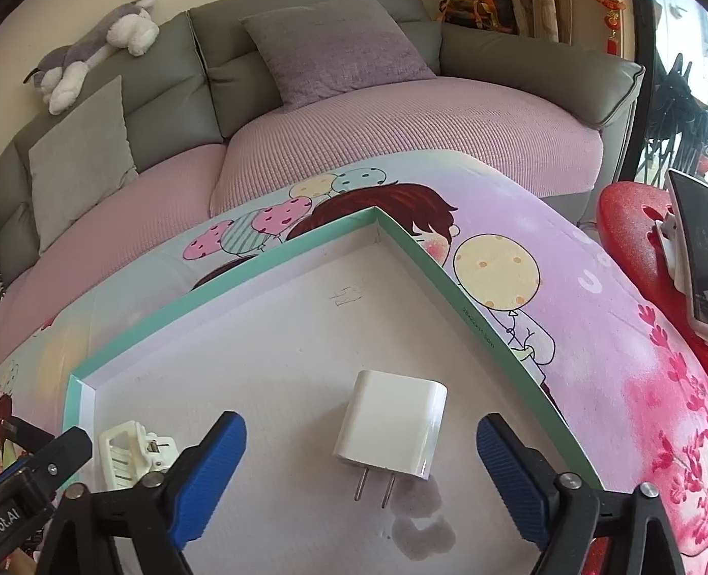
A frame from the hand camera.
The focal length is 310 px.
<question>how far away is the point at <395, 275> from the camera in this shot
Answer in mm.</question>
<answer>approx. 209 mm</answer>
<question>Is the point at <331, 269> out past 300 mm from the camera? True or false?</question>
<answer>false</answer>
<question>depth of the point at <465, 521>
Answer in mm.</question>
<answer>approx. 104 mm</answer>
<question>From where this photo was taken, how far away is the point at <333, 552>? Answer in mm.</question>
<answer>approx. 104 mm</answer>
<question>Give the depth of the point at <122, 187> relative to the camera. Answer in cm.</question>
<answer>approx. 61.4 cm</answer>
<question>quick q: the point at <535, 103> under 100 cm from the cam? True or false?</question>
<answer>true</answer>
